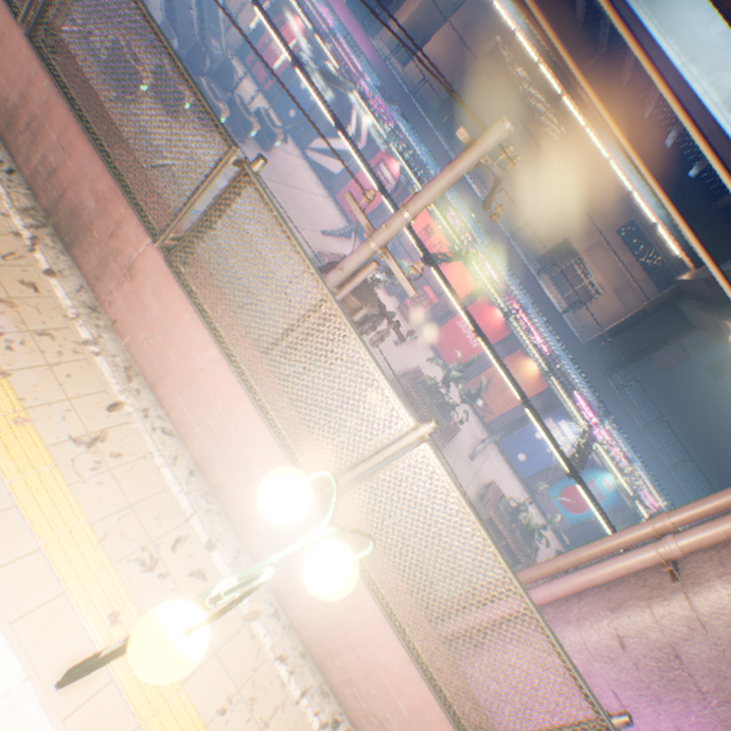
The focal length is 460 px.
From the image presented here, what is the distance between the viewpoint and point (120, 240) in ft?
14.7

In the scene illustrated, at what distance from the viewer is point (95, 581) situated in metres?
3.45

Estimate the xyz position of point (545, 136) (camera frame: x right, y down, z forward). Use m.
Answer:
(16.58, -20.94, 41.24)

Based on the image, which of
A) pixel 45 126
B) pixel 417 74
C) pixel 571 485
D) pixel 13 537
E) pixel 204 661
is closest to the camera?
pixel 13 537

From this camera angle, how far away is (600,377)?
2353 centimetres

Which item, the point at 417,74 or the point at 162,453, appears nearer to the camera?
the point at 162,453

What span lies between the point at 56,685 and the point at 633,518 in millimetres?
25769

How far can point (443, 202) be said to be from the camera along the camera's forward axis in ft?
84.9

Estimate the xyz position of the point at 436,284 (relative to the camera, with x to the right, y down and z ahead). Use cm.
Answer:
(425, -474, 2691)

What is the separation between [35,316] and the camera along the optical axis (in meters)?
4.26

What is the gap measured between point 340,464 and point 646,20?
45.4ft

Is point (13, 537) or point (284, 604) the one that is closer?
point (13, 537)

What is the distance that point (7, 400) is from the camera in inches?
147

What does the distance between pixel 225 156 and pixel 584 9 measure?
78.6 feet

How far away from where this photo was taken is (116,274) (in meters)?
4.58

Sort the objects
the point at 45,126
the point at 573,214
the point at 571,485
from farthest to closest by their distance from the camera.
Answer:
the point at 573,214 > the point at 571,485 > the point at 45,126

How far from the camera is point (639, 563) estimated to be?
4.67 meters

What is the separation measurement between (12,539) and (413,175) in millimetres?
15351

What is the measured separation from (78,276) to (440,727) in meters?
5.25

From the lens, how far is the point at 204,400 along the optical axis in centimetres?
432

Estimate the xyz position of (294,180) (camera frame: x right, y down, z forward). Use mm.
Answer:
(-3845, -10347, 26347)

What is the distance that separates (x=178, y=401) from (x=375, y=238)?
112 inches

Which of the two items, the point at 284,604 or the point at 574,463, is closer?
the point at 284,604
